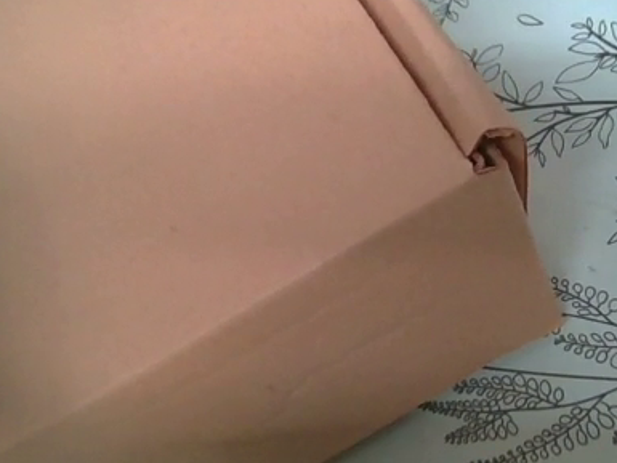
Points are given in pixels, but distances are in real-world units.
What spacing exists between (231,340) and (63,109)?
0.057 m

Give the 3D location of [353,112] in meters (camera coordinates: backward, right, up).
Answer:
(-0.092, 0.007, 0.017)

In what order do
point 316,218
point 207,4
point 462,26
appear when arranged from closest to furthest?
point 316,218, point 207,4, point 462,26

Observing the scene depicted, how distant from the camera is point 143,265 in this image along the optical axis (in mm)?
95

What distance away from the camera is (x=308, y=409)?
4.01 inches

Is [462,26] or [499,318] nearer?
[499,318]

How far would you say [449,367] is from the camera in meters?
0.106

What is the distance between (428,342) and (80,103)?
0.242 feet

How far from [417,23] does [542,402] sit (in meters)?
0.066

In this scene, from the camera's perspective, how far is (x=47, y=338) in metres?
0.096

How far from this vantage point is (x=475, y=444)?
0.106m

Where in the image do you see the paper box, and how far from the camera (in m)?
[149, 191], 0.100 m

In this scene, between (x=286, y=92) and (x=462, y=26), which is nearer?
(x=286, y=92)

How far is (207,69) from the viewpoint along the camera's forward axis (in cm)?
10.6

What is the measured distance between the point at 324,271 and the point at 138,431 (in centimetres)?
3.9

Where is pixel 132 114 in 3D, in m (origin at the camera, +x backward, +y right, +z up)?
(-0.109, -0.030, 0.020)

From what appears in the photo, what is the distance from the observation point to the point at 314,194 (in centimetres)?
8.8

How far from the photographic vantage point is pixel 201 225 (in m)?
0.094
